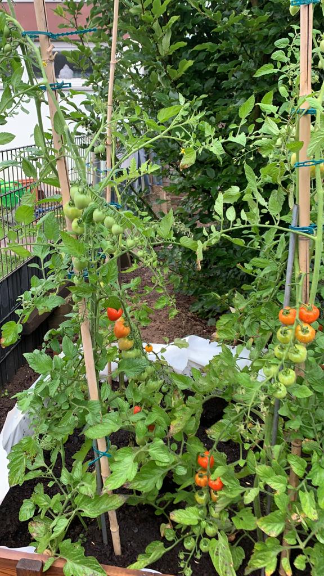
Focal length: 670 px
Query: distance from camera to the spot at (250,328)?
Result: ~1.46 m
Query: How far away from the viewer does the spot at (131,347) sit?
Result: ~1.35 m
Query: How far does the spot at (0,480) lie from the point of view of this shot?
Result: ~1.43 m
Query: What is the distance between the camera and the tomato cluster at (291,345)?
Result: ~1.11 m
Query: Where along the depth axis is the bamboo stake at (303,210), counting from the camera?
Result: ~1.16 m
